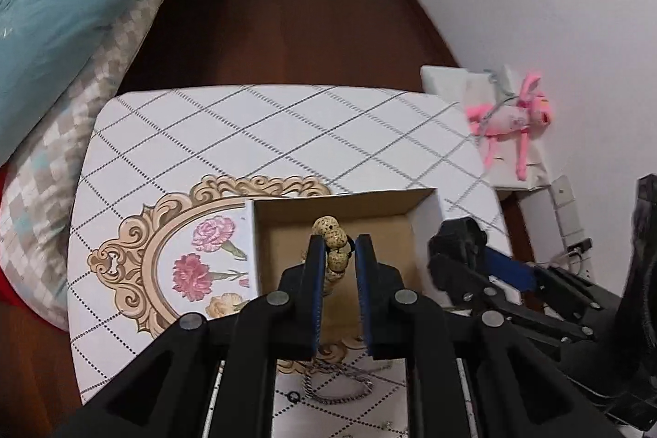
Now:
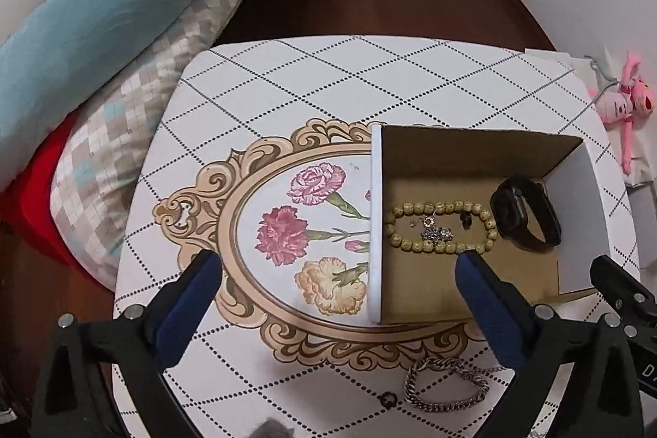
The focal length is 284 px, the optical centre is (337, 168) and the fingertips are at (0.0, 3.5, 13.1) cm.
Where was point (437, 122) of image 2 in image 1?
[310, 174]
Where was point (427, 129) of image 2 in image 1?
[289, 200]
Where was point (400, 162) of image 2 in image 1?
[274, 219]
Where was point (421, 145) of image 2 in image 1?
[288, 209]
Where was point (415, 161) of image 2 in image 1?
[287, 217]
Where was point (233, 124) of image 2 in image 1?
[142, 180]
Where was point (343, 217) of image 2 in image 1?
[236, 260]
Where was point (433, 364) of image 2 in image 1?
[321, 368]
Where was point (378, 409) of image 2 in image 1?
[288, 404]
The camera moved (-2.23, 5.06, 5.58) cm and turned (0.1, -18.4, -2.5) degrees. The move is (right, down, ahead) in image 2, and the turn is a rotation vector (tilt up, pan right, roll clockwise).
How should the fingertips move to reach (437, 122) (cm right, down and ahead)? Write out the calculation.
Same point in image 1: (310, 174)
Lens distortion: small
Corrected for the turn = (310, 174) rotated by (-0.1, 18.4, 2.5) degrees = (402, 175)
Parallax in y = 175 - 122 = 53 px
Pixels from centre = 175 - 168 = 7 px
Depth = (focal length * move down - pixels from centre * move ahead) / parallax = (284 * 5.06 - 7 * 5.58) / 53 = (1437.04 - 39.06) / 53 = 1397.98 / 53 = 26.4 cm
Right of the camera ≈ 9.8 cm
Down from the camera ≈ -4.5 cm
From the fingertips = (right, down, depth) - fingertips = (9.8, -4.5, 26.4) - (0.0, 3.5, 13.1) = (9.8, -8.0, 13.3) cm
Between the fingers? no
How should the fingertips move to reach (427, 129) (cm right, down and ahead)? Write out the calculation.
Same point in image 1: (289, 200)
Lens distortion: small
Corrected for the turn = (289, 200) rotated by (-0.1, 18.4, 2.5) degrees = (380, 200)
Parallax in y = 200 - 129 = 71 px
Pixels from centre = 200 - 168 = 32 px
Depth = (focal length * move down - pixels from centre * move ahead) / parallax = (284 * 5.06 - 32 * 5.58) / 71 = (1437.04 - 178.56) / 71 = 1258.48 / 71 = 17.7 cm
Right of the camera ≈ 5.9 cm
Down from the camera ≈ -2.6 cm
From the fingertips = (right, down, depth) - fingertips = (5.9, -2.6, 17.7) - (0.0, 3.5, 13.1) = (5.9, -6.1, 4.6) cm
Between the fingers? no
